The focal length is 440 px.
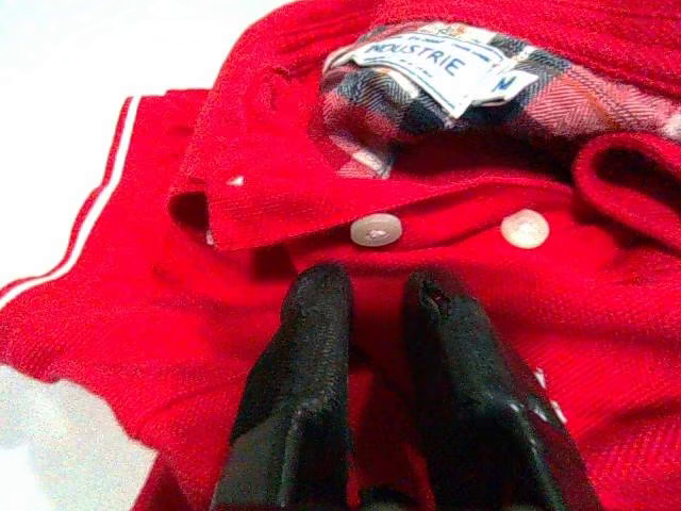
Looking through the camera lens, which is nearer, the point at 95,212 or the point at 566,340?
the point at 566,340

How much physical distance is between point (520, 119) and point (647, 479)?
7.6cm

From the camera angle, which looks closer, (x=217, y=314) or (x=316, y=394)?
(x=316, y=394)

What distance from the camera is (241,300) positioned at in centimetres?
11.5

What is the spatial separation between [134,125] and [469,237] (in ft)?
0.45

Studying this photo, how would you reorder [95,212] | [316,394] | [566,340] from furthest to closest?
1. [95,212]
2. [566,340]
3. [316,394]

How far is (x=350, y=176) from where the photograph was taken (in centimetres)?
11.4

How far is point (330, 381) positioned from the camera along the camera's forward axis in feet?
0.20

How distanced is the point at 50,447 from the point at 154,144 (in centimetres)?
10.4

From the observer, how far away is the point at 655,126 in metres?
0.10

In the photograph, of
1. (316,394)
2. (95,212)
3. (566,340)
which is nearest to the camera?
(316,394)

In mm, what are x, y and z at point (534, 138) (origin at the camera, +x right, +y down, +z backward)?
(46, -28, -104)

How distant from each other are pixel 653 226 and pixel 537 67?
0.148 feet

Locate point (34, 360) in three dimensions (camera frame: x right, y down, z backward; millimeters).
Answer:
(-70, 24, -98)

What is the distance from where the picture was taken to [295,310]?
77 millimetres

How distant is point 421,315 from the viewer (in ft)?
0.26

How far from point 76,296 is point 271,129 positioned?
68 millimetres

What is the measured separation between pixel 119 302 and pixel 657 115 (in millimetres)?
138

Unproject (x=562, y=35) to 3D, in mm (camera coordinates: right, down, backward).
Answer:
(52, -52, -102)

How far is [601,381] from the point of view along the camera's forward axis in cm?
8.6

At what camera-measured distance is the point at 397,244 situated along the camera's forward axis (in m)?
0.11

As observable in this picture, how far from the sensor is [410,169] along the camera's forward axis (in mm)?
115

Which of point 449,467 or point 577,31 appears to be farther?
point 577,31
